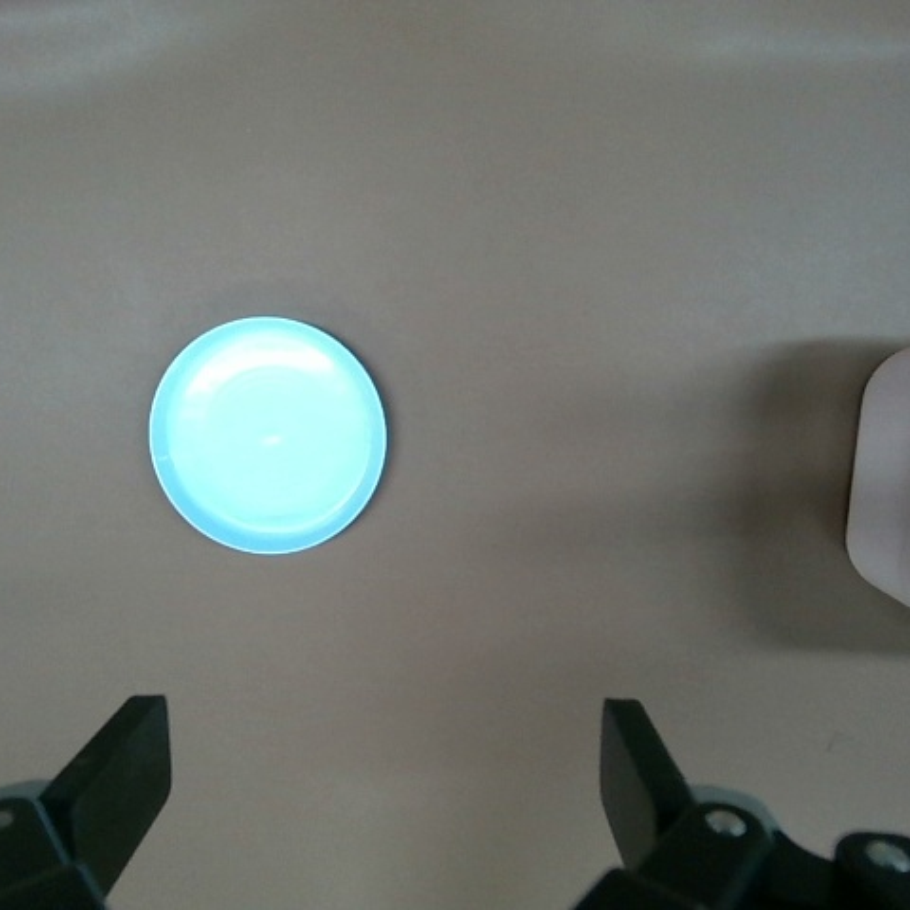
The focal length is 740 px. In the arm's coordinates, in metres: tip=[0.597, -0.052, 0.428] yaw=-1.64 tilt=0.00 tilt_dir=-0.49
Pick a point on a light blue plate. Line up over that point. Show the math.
Light blue plate: pixel (266, 412)
Going straight down, the gripper lands at: (418, 494)
Gap right in the image ≈ -0.119 m
Gap up in the image ≈ 0.069 m
Image right, in the arm's axes = (cos(yaw), sin(yaw)) = (cos(-1.64), sin(-1.64)) = (-0.069, -0.998)
Image up, in the arm's axes = (-sin(yaw), cos(yaw)) = (0.998, -0.069)
Move = gap right × image right + gap up × image up = -0.119 × (-0.069, -0.998) + 0.069 × (0.998, -0.069) = (0.077, 0.114) m
Goal = tip + move = (0.597, -0.052) + (0.077, 0.114) = (0.674, 0.062) m
Length of the move = √(0.077² + 0.114²) = 0.138 m
Already lined up (within 0.02 m)? 0.138 ≥ 0.02, so no
